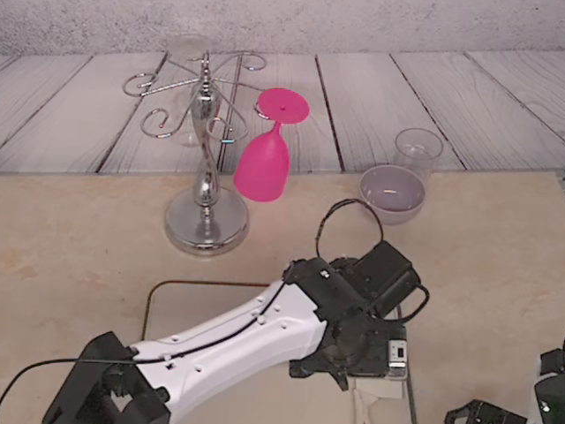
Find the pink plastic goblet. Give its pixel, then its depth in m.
(262, 173), 1.035 m
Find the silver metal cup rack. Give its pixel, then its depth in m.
(209, 218), 1.152 m
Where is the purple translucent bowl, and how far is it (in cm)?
(390, 193), 116.7 cm
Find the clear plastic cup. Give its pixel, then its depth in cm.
(420, 147), 121.7 cm
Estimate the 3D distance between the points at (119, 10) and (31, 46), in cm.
16.4
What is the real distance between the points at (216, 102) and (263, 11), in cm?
18.0
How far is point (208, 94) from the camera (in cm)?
95.5
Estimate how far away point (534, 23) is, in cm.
104.2
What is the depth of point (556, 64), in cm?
109.8
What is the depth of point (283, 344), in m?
0.59
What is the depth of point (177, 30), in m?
1.05
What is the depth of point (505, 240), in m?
1.14
